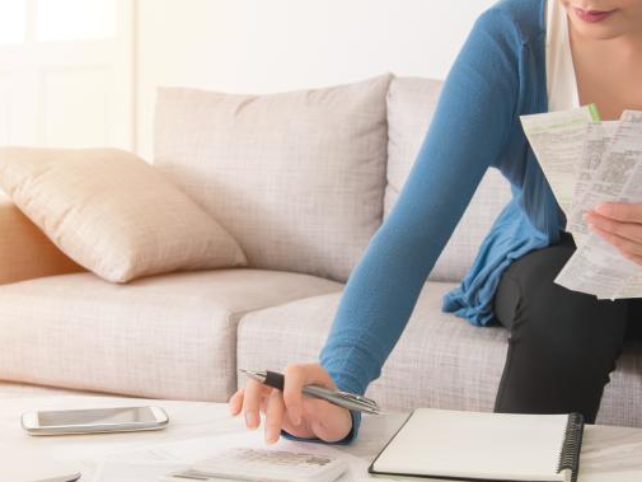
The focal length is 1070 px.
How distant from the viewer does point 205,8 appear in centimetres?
285

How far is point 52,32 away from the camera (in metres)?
3.10

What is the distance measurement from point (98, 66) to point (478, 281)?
1730 mm

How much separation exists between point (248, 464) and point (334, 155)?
1.51m

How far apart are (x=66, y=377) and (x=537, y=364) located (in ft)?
3.33

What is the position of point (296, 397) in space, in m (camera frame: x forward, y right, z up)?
(0.91, -0.02, -0.13)

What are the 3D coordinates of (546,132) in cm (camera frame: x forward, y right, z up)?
(94, 19, 9)

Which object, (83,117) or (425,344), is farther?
(83,117)

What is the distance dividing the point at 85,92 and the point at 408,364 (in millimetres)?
1714

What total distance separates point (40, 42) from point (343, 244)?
133 cm

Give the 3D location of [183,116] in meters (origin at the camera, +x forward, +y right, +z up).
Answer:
(2.47, -0.32, 0.29)

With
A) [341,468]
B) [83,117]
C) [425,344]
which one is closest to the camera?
[341,468]

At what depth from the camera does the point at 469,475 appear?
0.82 metres

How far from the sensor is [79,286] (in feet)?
6.77

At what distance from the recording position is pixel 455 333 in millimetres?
1625

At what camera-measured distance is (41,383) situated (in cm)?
205

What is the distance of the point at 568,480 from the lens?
0.81 metres

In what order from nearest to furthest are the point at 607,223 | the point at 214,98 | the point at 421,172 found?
1. the point at 607,223
2. the point at 421,172
3. the point at 214,98

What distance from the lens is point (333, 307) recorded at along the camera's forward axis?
1.84m

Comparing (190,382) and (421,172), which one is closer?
(421,172)

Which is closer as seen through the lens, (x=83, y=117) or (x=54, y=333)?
(x=54, y=333)

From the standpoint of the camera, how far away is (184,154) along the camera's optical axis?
7.98 ft

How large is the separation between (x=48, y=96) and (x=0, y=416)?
218 cm
